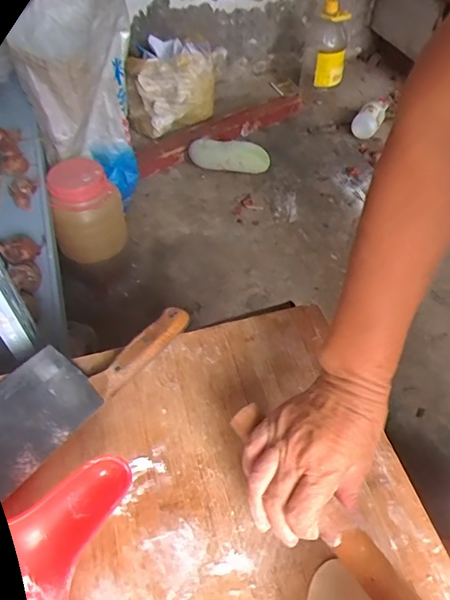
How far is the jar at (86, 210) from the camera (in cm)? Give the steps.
Opposite edges: (77, 157), (97, 263)
Physical size across the line of sight ≈ 26.3 cm
Size in the image = √((97 − 77)² + (263 − 157)²) = 108 px
Focal length ≈ 460 px
Depth = focal length × physical size / size in the image = 460 × 26.3 / 108 = 112.0 cm
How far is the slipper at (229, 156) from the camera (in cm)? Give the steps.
Opposite edges: (187, 151), (270, 160)
Physical size across the line of sight ≈ 28.3 cm
Size in the image = √((270 − 187)² + (160 − 151)²) = 83 px
Depth = focal length × physical size / size in the image = 460 × 28.3 / 83 = 156.8 cm
